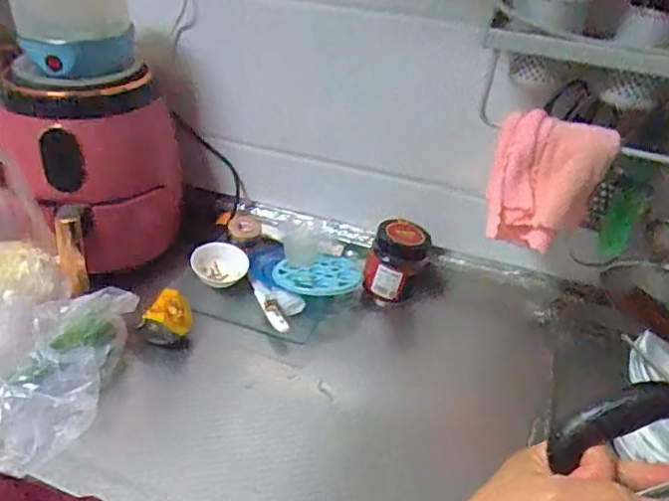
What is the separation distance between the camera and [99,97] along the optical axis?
2.496ft

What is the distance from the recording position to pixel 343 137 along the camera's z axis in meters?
1.141

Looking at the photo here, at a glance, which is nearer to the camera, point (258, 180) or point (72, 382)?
point (72, 382)

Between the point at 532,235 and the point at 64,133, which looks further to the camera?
the point at 64,133

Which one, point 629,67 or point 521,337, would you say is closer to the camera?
point 629,67

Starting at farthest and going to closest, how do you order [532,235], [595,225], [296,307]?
1. [296,307]
2. [595,225]
3. [532,235]

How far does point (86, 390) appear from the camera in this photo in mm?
643

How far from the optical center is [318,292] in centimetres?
83.2

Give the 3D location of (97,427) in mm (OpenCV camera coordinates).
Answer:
(-287, 215, 669)

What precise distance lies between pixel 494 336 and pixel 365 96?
0.471 m

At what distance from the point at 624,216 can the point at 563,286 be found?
154 millimetres

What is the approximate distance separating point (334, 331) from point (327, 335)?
0.015 metres

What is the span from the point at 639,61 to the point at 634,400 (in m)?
0.422

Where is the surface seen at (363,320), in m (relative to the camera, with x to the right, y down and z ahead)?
(0.043, 0.104, 0.819)

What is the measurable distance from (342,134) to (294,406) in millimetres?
604

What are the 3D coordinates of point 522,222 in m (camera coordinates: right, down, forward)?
(0.218, -0.033, 0.644)

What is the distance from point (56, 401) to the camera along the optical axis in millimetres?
628

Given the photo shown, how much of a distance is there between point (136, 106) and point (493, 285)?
0.595 m

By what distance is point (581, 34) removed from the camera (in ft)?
1.900

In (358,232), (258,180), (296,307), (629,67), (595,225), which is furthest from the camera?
(258,180)

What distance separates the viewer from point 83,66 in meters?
0.744

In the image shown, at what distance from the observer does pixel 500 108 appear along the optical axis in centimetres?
65.6

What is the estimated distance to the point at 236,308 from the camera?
0.847m
